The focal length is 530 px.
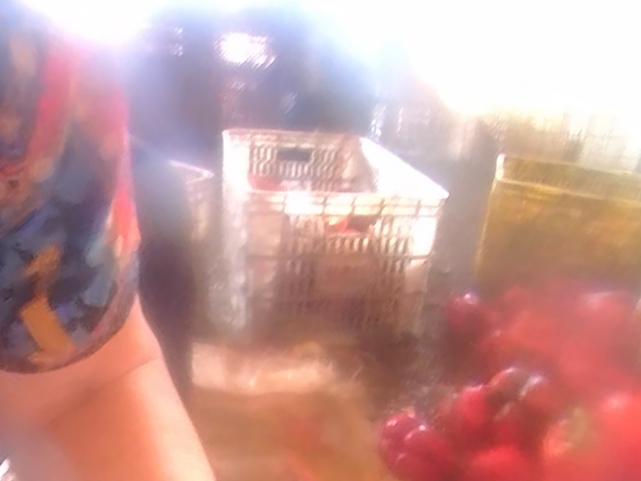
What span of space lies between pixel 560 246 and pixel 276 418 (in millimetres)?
772

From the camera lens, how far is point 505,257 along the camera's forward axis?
1.289 metres

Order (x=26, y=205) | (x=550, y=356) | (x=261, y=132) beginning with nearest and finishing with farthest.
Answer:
(x=26, y=205) < (x=550, y=356) < (x=261, y=132)

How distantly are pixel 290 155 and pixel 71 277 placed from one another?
3.530 ft

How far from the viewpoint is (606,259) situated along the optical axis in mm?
1131

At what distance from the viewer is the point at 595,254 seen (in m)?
1.128

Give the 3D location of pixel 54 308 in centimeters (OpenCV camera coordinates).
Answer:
(-11.5, 2.9, 22.8)

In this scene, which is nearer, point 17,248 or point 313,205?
point 17,248

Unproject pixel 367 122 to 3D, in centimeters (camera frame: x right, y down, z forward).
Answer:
(20.1, -50.5, 225.8)

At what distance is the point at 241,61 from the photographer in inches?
85.79

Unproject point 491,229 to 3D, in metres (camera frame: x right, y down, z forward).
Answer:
(0.399, -0.025, 1.237)

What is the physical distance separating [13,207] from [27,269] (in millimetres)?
27

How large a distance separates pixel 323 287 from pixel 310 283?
2.3cm

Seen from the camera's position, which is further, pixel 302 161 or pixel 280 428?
pixel 302 161

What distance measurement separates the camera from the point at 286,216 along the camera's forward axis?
852 mm

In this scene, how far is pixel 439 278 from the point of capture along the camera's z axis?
118.3 centimetres

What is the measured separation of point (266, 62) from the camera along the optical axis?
214.8 centimetres

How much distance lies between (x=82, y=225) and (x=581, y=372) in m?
0.767

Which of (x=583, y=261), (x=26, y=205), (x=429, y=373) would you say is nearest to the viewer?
(x=26, y=205)

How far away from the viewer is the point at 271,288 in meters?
0.880

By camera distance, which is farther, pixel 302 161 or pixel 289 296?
pixel 302 161

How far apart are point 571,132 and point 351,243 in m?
1.613

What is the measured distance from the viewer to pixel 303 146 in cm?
124.7
